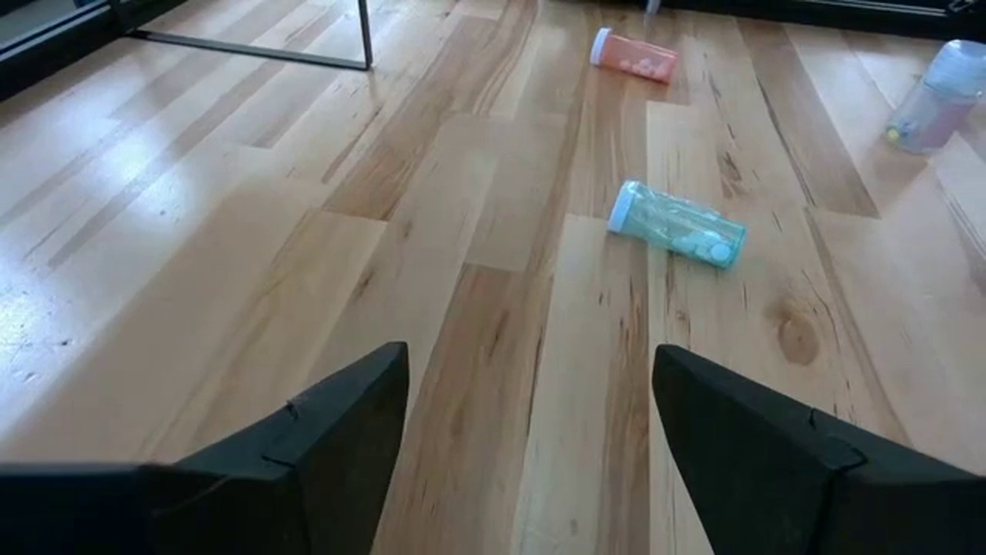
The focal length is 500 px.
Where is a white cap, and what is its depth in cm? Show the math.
Pixel: (957, 71)
Edges: (955, 40), (955, 93)
Apparent size = 93 − 40 = 53 px
Actual size ≈ 3.2 cm
Distance from the camera = focal length × actual size ÷ apparent size = 500 × 3.2 ÷ 53 = 30.2 cm
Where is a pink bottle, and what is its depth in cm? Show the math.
Pixel: (624, 54)
Edges: (593, 43), (673, 72)
Apparent size = √((673 − 593)² + (72 − 43)²) = 85 px
Actual size ≈ 6.5 cm
Distance from the camera = focal length × actual size ÷ apparent size = 500 × 6.5 ÷ 85 = 38.2 cm
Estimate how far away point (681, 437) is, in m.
0.095
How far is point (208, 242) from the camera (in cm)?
23.9
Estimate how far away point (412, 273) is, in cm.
23.3
